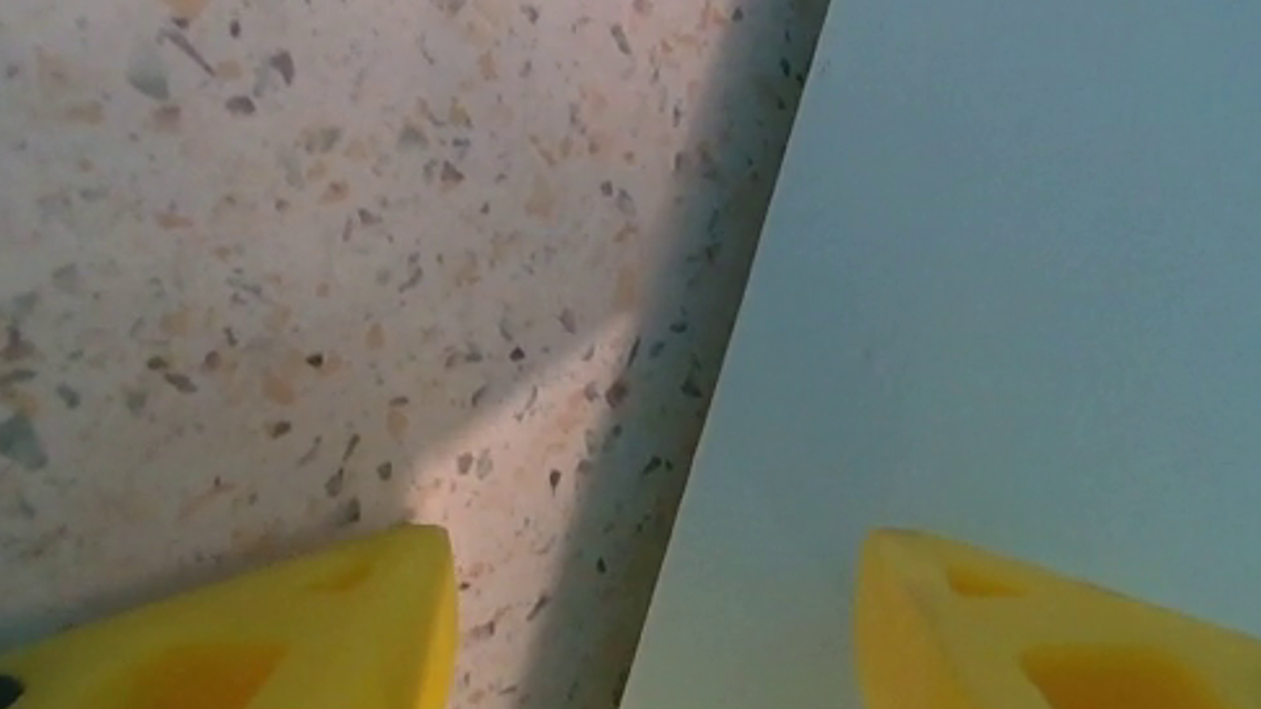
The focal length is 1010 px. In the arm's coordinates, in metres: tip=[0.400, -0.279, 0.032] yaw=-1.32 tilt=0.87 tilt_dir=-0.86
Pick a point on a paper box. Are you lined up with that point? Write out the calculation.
Paper box: pixel (1109, 237)
Where the gripper would land if lowered vertically: (525, 517)
Offset right in the image ≈ 0.043 m
Offset up in the image ≈ 0.029 m
Image right, in the arm's axes = (cos(yaw), sin(yaw)) = (cos(-1.32), sin(-1.32)) = (0.248, -0.969)
Image up, in the arm's axes = (-sin(yaw), cos(yaw)) = (0.969, 0.248)
Move = offset right · image right + offset up · image up = 0.043 · (0.248, -0.969) + 0.029 · (0.969, 0.248) = (0.039, -0.034) m
Goal = tip + move = (0.400, -0.279) + (0.039, -0.034) = (0.439, -0.313) m
Length of the move = √(0.039² + (-0.034)²) = 0.052 m
Lined up (within 0.02 m)? 0.052 ≥ 0.02, so no
